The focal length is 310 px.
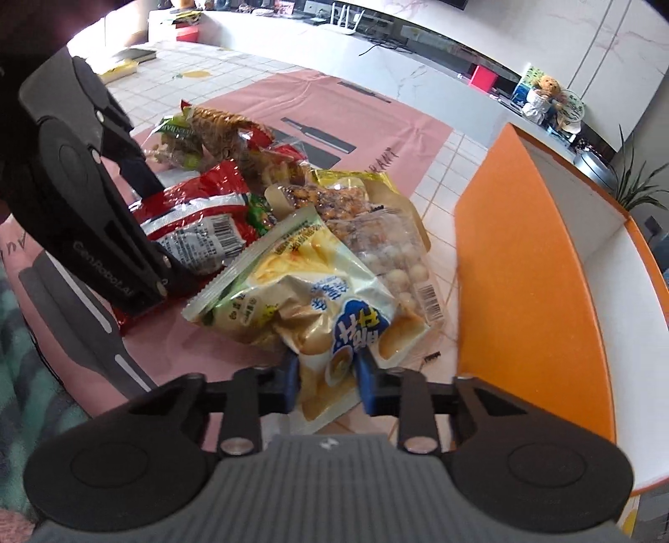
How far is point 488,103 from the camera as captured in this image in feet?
4.108

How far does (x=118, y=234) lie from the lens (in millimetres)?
102

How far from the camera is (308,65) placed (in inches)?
58.44

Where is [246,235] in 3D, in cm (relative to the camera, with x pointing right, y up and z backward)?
(-5.2, 2.8, -18.6)

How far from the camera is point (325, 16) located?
1.397 m

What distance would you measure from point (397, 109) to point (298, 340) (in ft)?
1.496

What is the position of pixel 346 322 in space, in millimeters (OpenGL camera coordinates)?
(7, -17, -128)

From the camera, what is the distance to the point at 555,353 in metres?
0.114

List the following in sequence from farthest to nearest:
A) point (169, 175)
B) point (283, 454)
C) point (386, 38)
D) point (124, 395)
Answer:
point (386, 38)
point (169, 175)
point (124, 395)
point (283, 454)

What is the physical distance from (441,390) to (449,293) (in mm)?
171

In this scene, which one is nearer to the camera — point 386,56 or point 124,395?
point 124,395

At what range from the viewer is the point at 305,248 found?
0.494ft

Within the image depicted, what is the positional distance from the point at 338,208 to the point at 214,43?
2.190m

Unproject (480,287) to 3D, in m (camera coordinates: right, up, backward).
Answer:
(0.108, -0.005, -0.209)

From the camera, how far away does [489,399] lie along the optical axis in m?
0.076

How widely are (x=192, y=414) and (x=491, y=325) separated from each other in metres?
0.175

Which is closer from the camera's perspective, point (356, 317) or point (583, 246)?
point (356, 317)

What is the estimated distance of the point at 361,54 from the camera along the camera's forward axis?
4.390ft

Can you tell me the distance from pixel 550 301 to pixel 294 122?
1.097 ft

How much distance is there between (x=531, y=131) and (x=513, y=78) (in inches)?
14.86

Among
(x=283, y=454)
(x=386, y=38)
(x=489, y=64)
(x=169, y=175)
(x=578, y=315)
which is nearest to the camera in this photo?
(x=283, y=454)

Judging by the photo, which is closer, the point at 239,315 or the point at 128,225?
the point at 128,225

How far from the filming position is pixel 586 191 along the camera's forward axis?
244 millimetres
